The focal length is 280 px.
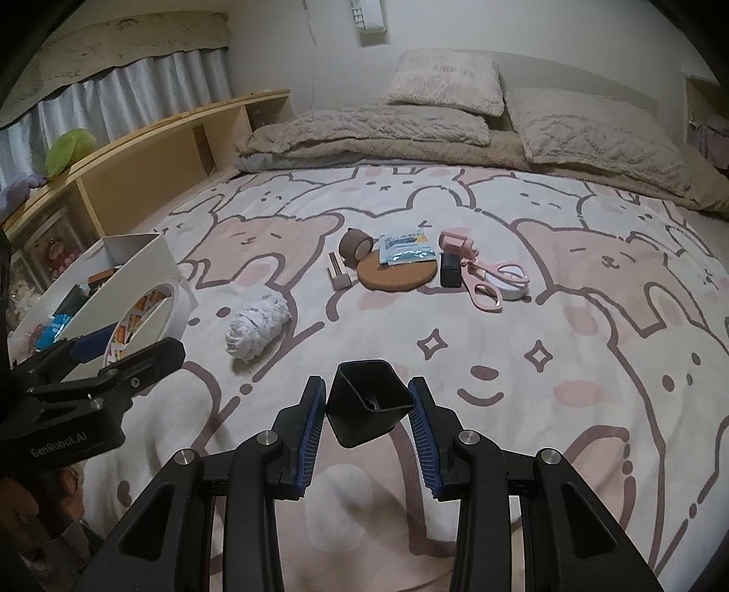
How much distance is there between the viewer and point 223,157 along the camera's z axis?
0.948 metres

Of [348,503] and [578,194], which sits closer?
[348,503]

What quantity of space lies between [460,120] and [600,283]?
65.3cm

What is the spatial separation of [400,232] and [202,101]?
1232 mm

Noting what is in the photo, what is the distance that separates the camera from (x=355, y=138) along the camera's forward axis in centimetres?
70.4

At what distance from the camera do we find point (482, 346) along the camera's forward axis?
0.757 feet

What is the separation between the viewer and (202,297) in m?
0.362

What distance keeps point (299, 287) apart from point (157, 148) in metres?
0.978

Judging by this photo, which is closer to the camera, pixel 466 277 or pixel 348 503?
pixel 348 503

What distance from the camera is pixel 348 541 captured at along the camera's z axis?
130 millimetres

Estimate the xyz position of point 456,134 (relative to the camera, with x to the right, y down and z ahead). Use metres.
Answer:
(0.245, -0.492, 0.632)

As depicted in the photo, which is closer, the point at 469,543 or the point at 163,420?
the point at 469,543

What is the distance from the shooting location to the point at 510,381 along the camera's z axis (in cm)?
19.9

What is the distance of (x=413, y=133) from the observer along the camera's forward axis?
26.24 inches

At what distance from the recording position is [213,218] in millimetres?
585

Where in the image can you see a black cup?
(369, 400)

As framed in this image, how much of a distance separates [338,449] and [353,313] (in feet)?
0.474

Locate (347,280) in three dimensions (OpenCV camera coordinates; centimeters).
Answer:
(-2.3, -3.9, 32.5)

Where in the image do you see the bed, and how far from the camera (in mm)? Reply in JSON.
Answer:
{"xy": [592, 328], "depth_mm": 220}
